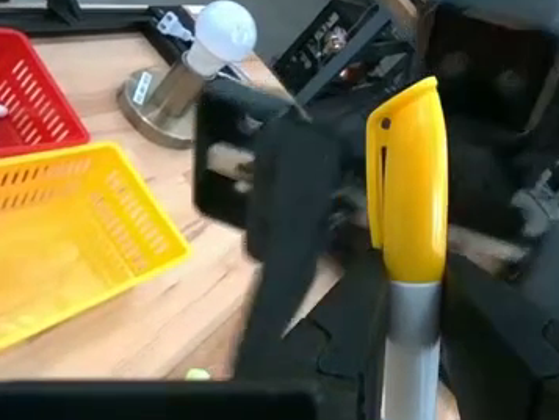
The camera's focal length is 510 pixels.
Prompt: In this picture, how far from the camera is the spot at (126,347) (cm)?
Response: ~40.1 cm

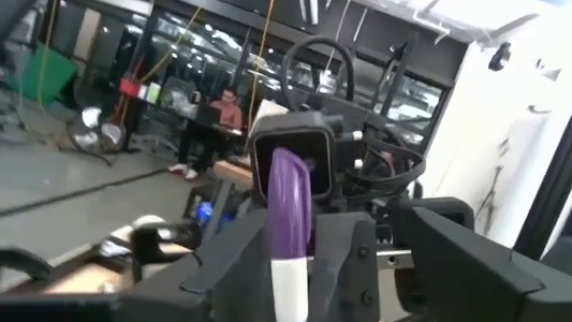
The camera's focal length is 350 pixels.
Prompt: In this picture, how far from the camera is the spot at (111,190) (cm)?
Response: ~345.8 cm

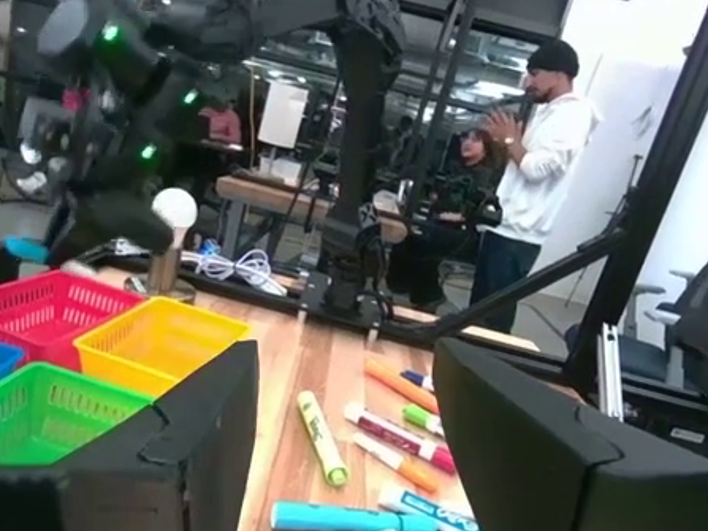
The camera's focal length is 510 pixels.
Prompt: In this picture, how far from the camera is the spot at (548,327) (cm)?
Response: ~383.8 cm

